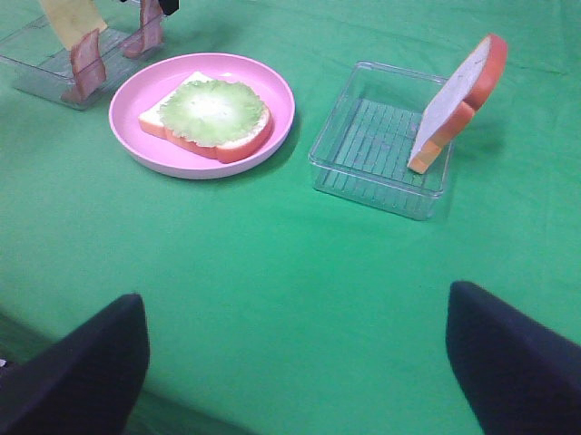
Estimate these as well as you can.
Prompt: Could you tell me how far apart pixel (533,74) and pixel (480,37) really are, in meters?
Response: Straight line: 0.107 meters.

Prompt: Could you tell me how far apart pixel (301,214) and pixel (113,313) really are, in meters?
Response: Straight line: 0.356 meters.

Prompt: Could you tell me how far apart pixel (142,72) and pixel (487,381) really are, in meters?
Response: Straight line: 0.542 meters.

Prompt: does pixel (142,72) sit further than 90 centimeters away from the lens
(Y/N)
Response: N

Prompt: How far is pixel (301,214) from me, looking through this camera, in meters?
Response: Somewhere near 0.455 meters.

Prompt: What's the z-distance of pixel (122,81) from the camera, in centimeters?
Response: Looks like 58.9 centimeters.

